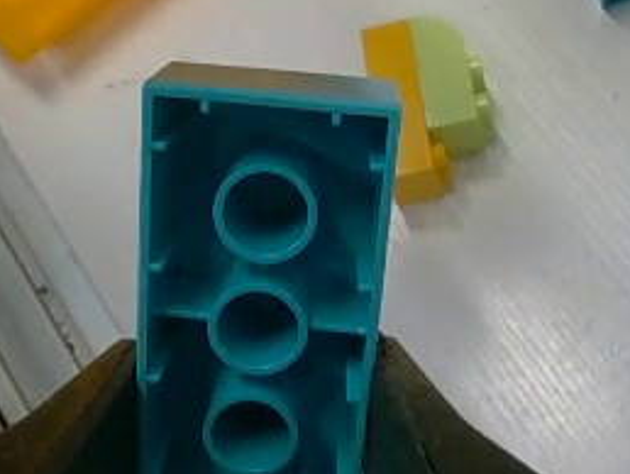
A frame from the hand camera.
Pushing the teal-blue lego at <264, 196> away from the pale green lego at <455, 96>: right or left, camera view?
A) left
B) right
A
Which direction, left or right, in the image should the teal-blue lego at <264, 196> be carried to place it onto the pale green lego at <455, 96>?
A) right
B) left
A
